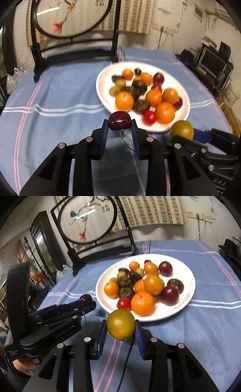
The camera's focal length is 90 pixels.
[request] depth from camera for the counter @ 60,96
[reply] About 0.211 metres
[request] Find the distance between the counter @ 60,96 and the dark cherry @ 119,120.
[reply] About 0.191 metres
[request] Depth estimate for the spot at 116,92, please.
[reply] About 0.212 metres
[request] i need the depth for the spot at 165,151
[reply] About 0.063 metres
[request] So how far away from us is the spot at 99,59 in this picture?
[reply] About 0.381 metres
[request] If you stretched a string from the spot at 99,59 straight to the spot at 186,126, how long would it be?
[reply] About 0.397 metres
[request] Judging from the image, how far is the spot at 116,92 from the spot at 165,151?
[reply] About 0.169 metres
